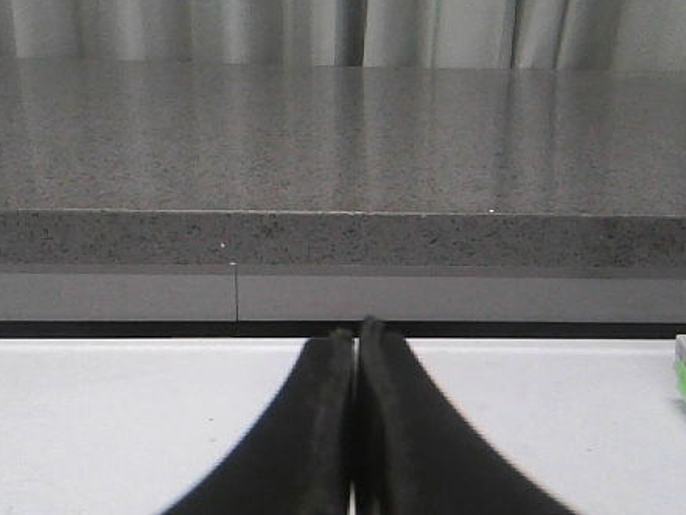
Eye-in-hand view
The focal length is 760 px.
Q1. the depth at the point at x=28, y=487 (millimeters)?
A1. 407 millimeters

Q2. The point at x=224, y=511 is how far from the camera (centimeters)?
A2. 7.2 centimeters

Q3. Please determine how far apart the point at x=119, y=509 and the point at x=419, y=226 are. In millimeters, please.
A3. 250 millimeters

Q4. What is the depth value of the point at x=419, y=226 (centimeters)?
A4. 51.4 centimeters

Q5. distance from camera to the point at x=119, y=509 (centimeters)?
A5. 39.3 centimeters

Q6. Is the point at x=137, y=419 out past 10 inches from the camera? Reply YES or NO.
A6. YES

